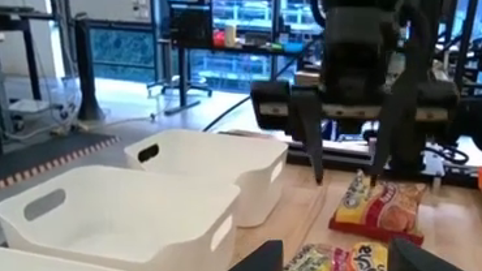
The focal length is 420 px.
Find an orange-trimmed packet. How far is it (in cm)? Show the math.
Position in the image: (377, 211)
Edges: (342, 200), (416, 216)
Size in the image = √((416 - 342)² + (216 - 200)²) = 76 px
Actual size ≈ 9.5 cm
Distance from the camera = focal length × actual size / size in the image = 420 × 9.5 / 76 = 52.5 cm
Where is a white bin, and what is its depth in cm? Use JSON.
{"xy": [140, 222], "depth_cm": 48.8}
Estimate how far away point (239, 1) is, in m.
4.034
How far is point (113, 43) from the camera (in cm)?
430.2
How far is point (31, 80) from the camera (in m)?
3.776
